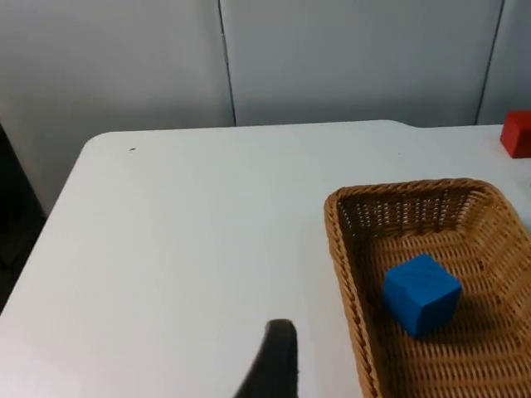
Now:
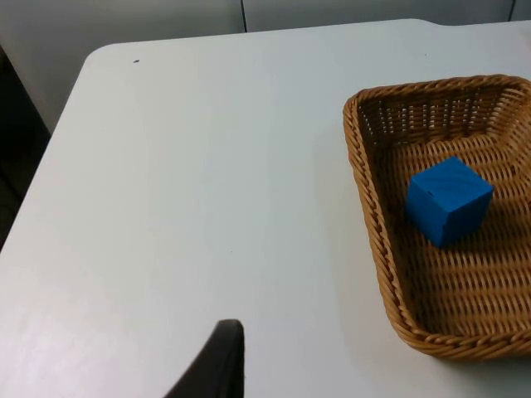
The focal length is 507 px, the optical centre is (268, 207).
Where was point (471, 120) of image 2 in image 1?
[441, 217]
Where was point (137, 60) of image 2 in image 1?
[133, 149]
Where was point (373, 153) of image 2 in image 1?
[352, 244]
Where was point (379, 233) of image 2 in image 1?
[358, 324]
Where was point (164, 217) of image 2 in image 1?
[153, 302]
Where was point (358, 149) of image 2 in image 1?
[337, 243]
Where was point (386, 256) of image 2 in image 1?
[364, 347]
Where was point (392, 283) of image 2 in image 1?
[370, 374]
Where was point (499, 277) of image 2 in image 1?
[470, 369]
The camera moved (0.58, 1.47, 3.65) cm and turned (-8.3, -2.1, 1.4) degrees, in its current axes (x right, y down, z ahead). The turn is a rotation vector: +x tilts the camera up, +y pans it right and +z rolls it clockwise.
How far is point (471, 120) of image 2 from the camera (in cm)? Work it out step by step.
Match in image 1: (441, 217)
Lens distortion: small
Corrected for the turn = (441, 217) rotated by (8.3, 2.1, -1.4) degrees = (463, 138)
Shift in y = 138 − 120 = 18 px
Pixels from centre = 138 − 207 = -69 px
Depth = (focal length × move down − pixels from centre × move ahead) ÷ shift = (507 × 1.47 − (-69) × 3.65) ÷ 18 = (745.29 − (-251.85)) ÷ 18 = 997.14 ÷ 18 = 55.4 cm
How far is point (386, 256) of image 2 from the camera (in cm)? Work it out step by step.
Match in image 1: (364, 347)
Lens distortion: small
Corrected for the turn = (364, 347) rotated by (8.3, 2.1, -1.4) degrees = (383, 269)
Shift in y = 269 − 256 = 13 px
Pixels from centre = 269 − 207 = 62 px
Depth = (focal length × move down − pixels from centre × move ahead) ÷ shift = (507 × 1.47 − 62 × 3.65) ÷ 13 = (745.29 − 226.3) ÷ 13 = 518.99 ÷ 13 = 39.9 cm
